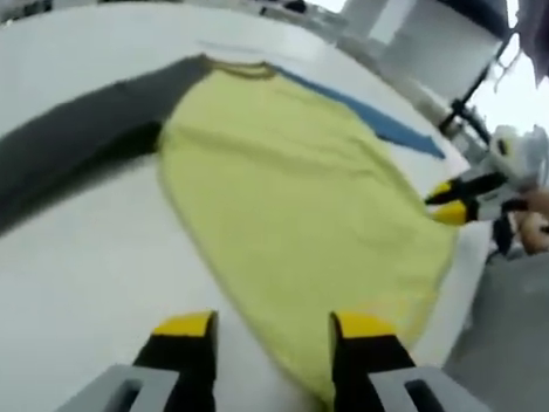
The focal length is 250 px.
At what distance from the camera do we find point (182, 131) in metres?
0.19

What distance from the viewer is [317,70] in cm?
51.3

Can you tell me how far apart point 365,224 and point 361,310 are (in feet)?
0.28

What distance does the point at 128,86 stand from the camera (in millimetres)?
218

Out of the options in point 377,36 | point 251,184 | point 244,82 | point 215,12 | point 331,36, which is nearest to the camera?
point 251,184

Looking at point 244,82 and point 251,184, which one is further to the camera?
point 244,82

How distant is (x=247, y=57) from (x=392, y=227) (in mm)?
382

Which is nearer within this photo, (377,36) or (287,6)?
(287,6)

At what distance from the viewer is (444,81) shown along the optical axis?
337.6 centimetres

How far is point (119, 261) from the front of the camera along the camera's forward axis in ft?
0.39

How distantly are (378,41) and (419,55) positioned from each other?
959mm

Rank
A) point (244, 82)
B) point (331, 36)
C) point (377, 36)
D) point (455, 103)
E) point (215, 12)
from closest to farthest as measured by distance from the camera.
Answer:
point (244, 82), point (215, 12), point (455, 103), point (331, 36), point (377, 36)

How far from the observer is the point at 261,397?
0.334 ft

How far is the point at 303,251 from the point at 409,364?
4.31 inches

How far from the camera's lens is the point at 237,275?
14.0cm

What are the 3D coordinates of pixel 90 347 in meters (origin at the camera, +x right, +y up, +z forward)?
(-0.092, -0.070, 0.084)

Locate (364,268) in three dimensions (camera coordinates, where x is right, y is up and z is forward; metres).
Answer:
(0.069, -0.048, 0.178)

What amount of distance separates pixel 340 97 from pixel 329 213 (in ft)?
1.02

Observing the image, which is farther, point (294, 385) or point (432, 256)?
point (432, 256)

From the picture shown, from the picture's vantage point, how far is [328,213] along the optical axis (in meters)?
0.20

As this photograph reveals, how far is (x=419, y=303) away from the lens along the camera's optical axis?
0.559ft

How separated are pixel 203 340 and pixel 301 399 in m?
0.08

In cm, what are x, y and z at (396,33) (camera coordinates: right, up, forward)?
(223.2, 315.2, 333.3)
